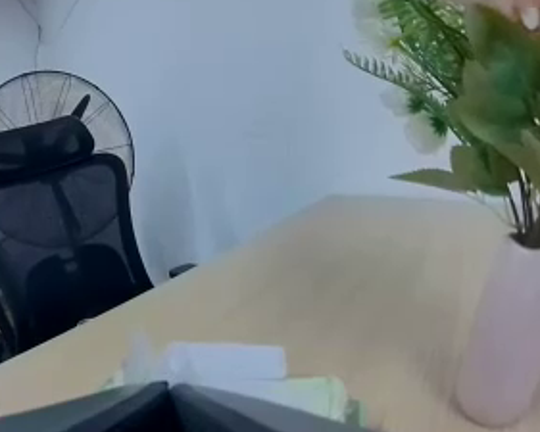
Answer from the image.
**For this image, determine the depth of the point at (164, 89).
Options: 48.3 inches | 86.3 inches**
48.3 inches

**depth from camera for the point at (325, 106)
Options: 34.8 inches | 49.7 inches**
34.8 inches

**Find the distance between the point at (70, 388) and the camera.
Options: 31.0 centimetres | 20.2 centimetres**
20.2 centimetres

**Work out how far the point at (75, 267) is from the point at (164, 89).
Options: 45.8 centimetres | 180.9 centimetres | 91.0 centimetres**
91.0 centimetres

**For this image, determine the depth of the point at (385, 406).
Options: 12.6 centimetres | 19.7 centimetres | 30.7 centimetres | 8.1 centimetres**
19.7 centimetres

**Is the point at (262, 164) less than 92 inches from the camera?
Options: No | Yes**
Yes

